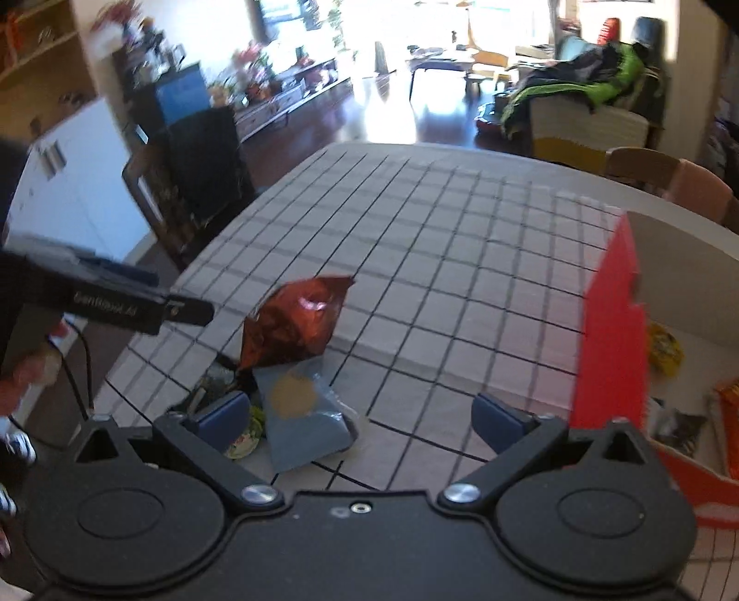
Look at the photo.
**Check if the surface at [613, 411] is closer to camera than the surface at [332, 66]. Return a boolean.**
True

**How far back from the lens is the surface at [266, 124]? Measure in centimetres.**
Somewhere near 244 centimeters.

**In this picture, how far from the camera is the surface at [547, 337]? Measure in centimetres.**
Around 28 centimeters.

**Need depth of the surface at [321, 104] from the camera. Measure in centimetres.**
318 centimeters.

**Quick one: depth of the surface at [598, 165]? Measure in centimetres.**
The depth is 142 centimeters.

